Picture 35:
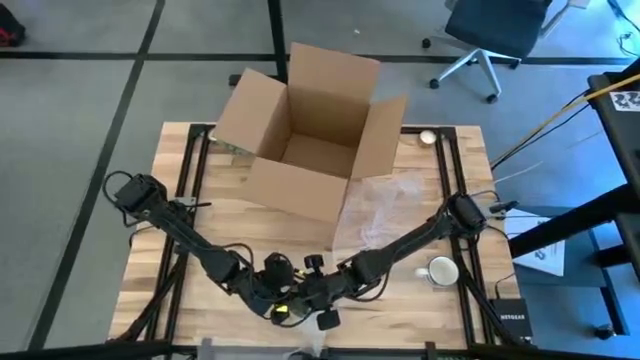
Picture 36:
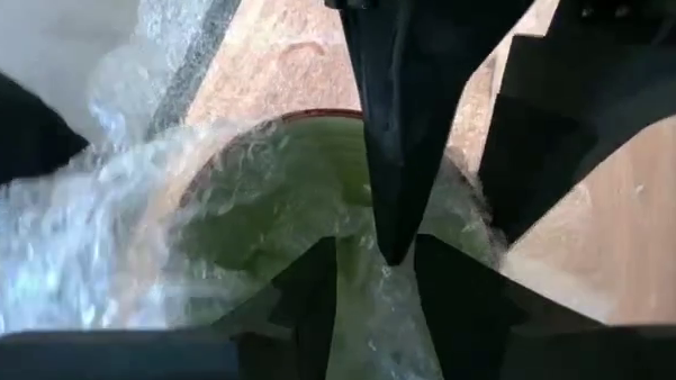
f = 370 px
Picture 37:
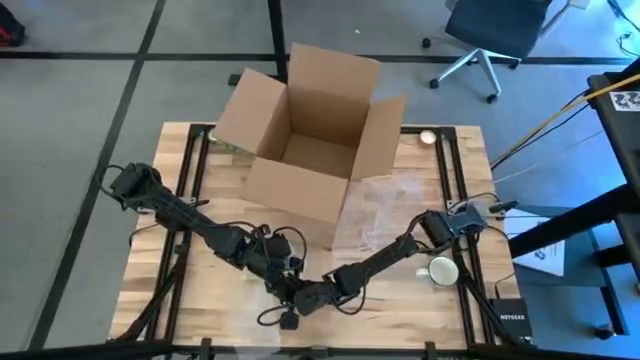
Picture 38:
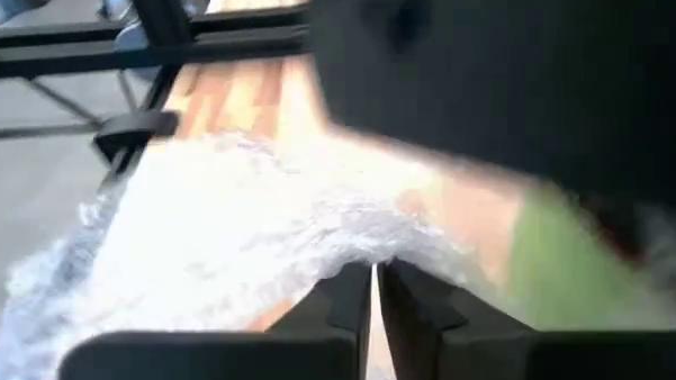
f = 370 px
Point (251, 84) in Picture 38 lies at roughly 31.6 centimeters from the camera.
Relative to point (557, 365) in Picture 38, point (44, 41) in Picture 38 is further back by 28.8 centimeters.
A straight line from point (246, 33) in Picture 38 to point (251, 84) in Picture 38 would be 7.3 centimeters long.
